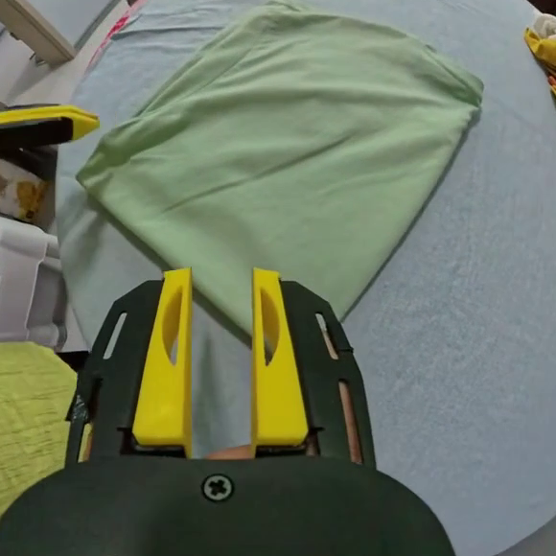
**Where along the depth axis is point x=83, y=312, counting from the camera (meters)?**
~0.246 m

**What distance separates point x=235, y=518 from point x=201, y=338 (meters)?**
~0.208 m

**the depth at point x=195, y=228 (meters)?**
~0.253 m

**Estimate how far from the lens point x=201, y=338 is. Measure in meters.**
~0.236 m

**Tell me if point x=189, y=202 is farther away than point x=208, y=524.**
Yep

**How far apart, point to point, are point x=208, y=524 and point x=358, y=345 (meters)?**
~0.230 m

